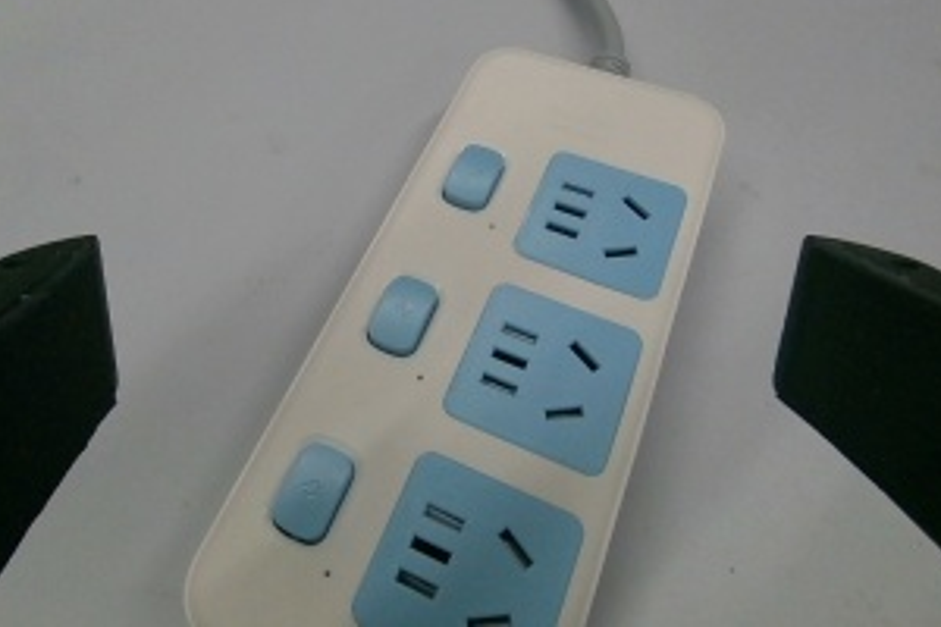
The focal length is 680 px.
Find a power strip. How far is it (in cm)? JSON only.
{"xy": [421, 509], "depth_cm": 13.2}
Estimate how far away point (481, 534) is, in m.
0.129
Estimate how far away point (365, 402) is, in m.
0.144
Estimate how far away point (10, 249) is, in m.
0.204
